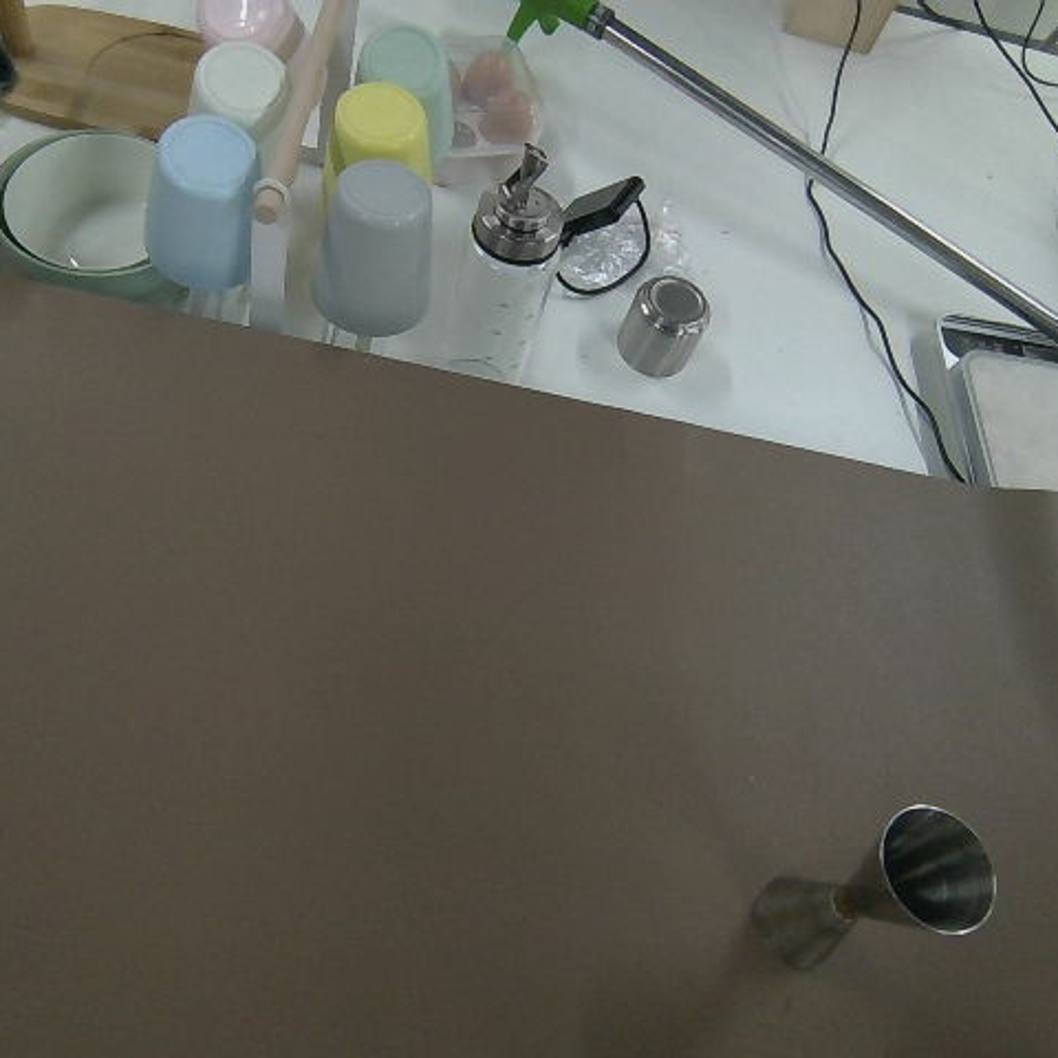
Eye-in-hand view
Would you say the cup @ (x=371, y=274) is wider than 10 centimeters?
[A] Yes [B] No
[B] No
What's your best estimate of how long the cup @ (x=371, y=274) is?
[A] 15.6 centimeters [B] 10.3 centimeters
[B] 10.3 centimeters
